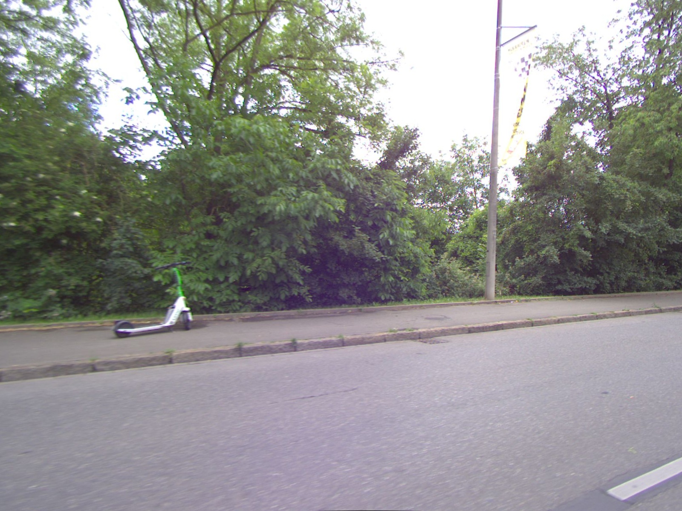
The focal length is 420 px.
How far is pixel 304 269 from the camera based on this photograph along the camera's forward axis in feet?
34.2

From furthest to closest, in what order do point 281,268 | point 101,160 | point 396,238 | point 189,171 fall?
point 281,268 > point 396,238 > point 189,171 > point 101,160

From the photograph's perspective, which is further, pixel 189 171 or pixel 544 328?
pixel 189 171

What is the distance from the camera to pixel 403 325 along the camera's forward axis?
8.14 m

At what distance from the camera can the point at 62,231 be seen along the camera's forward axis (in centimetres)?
947

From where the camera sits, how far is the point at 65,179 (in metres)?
8.68

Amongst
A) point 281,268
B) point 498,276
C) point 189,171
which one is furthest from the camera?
point 498,276

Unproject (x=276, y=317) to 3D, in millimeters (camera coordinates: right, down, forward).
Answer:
(-1313, 1220, 8763)

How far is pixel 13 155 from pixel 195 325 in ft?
15.2

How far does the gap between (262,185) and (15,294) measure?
5059 millimetres

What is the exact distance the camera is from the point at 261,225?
9561mm

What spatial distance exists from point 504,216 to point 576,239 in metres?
4.42

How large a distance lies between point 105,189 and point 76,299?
8.80ft

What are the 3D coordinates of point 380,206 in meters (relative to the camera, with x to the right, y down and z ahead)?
(1.22, -1.42, 12.70)

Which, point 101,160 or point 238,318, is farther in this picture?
point 101,160

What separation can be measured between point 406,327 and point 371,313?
1579mm

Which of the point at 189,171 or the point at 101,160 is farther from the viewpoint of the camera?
the point at 189,171

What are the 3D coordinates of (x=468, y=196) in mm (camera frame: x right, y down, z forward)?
(8012, -3546, 25890)

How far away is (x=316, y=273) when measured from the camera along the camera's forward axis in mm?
10384

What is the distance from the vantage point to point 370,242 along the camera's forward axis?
399 inches

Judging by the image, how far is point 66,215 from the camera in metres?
8.53

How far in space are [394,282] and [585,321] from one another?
4873 mm

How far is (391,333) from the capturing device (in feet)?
25.6
